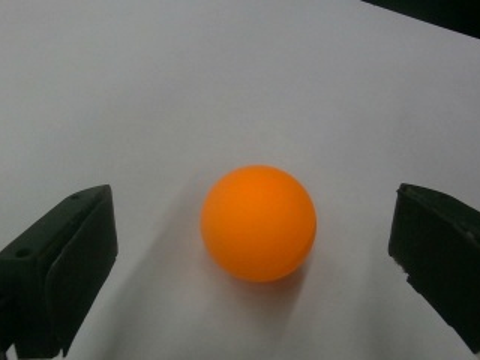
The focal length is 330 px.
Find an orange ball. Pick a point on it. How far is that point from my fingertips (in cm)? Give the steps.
Where the fingertips would meet: at (247, 201), depth: about 11.4 cm
Orange ball: at (257, 212), depth: about 9.9 cm
Ahead = object depth - fingertip depth = 9.9 - 11.4 = -1.5 cm
Right of the fingertips: about 0.2 cm
Down from the fingertips: about 0.2 cm
Straight-line distance = sqrt(ahead^2 + right^2 + down^2) = sqrt((-1.5)^2 + 0.2^2 + 0.2^2) = 1.5 cm
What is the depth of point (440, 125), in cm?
18.9
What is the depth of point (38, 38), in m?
0.20
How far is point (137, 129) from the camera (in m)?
0.16
